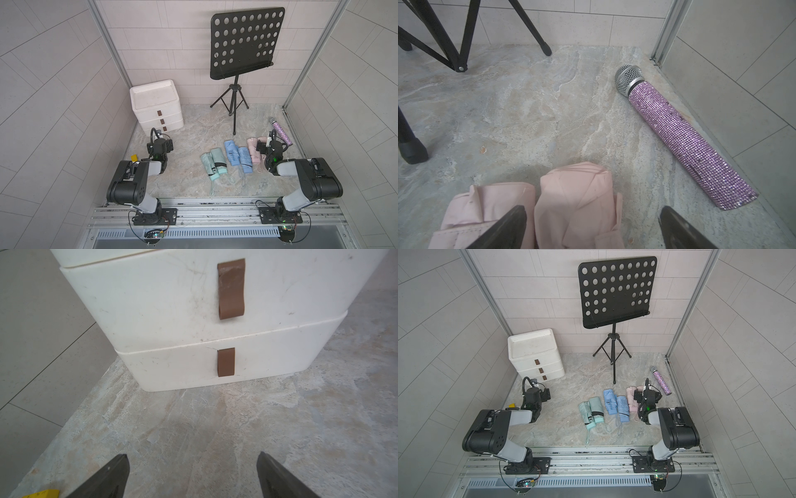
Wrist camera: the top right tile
Query: Estimate how much forward motion is left before the fingertips come level with the pink umbrellas at (574,200).
Result: around 1.7 centimeters
Query: what sideways move puts the gripper in line with the pink umbrellas at (574,200)?
Result: left by 1.4 centimeters
Query: Range to the glittery purple microphone at (678,138)?
Result: around 18.1 centimeters
Query: Measure the sideways offset of the glittery purple microphone at (678,138) from the jaws.
Result: right by 11.2 centimeters
